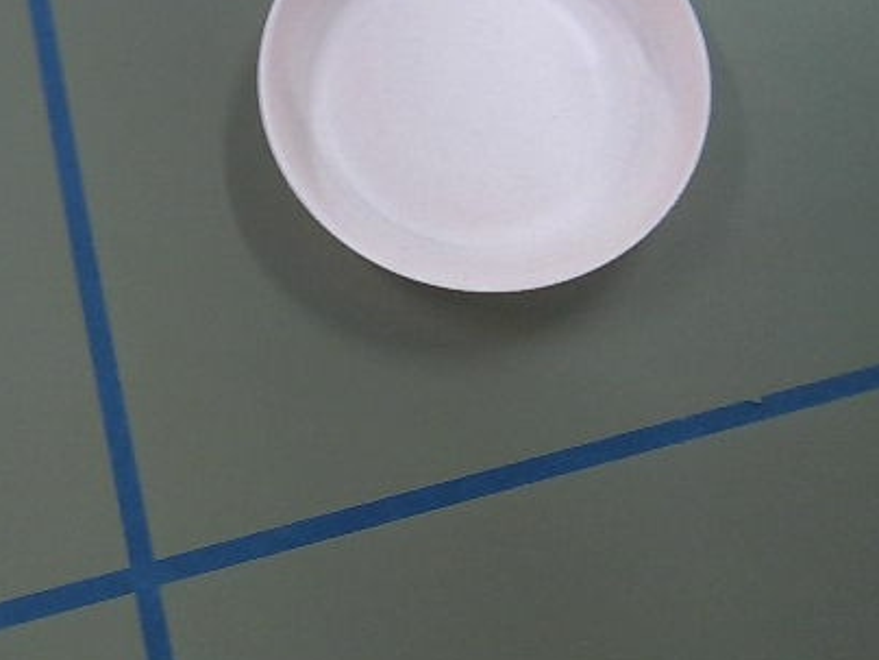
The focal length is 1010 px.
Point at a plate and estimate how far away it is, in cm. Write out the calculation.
Position in the image: (484, 64)
Endpoints: (260, 83), (708, 83)
Span in pixels = 708 - 260 = 448 px
Actual span ≈ 20.1 cm
Depth = focal length · actual span / span in pixels = 1010 · 20.1 / 448 = 45.3 cm
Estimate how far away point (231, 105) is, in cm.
47.2
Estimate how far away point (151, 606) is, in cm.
41.4
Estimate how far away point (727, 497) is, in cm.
43.5
